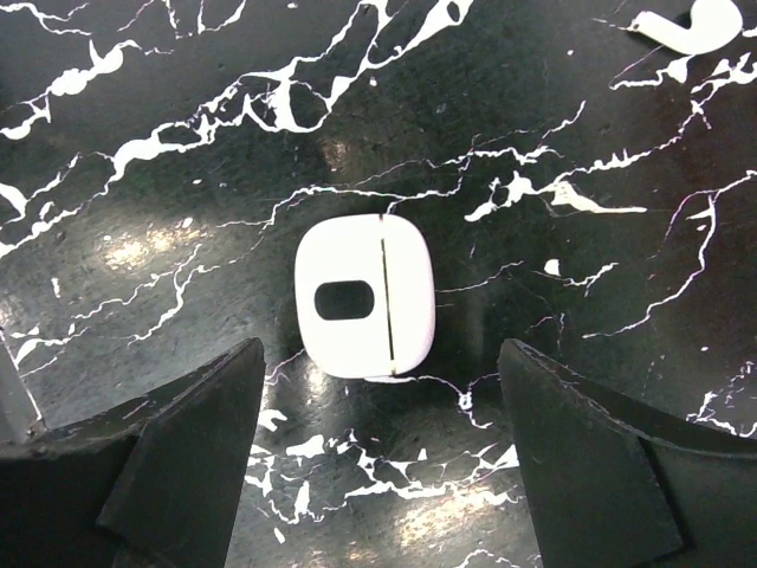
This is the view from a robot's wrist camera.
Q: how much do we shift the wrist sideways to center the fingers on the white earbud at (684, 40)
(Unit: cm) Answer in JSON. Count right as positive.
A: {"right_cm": 10.8}
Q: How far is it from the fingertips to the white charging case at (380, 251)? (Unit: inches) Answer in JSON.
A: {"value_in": 1.2}
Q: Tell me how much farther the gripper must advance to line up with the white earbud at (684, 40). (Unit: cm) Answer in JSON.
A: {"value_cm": 8.9}
